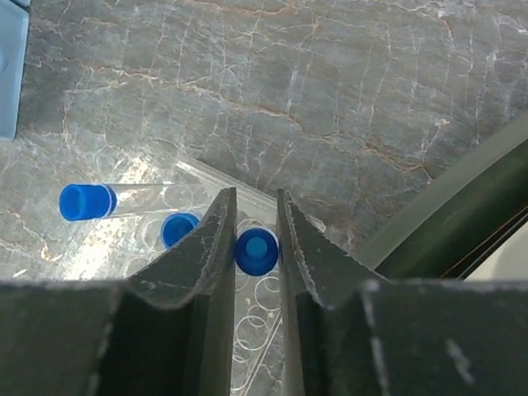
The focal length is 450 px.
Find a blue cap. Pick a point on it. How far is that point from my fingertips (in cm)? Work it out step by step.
Where the fingertips would meet: pixel (258, 201), depth ≈ 14.9 cm
Blue cap: pixel (84, 201), depth ≈ 14.9 cm
Ahead = object depth − fingertip depth = 14.9 − 14.9 = 0.0 cm
Right of the fingertips ≈ -5.8 cm
Down from the fingertips ≈ 0.0 cm
Total distance = √(ahead² + right² + down²) = √(0.0² + (-5.8)² + 0.0²) = 5.8 cm
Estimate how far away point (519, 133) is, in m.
0.168
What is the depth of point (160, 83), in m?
0.246
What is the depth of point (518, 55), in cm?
23.4
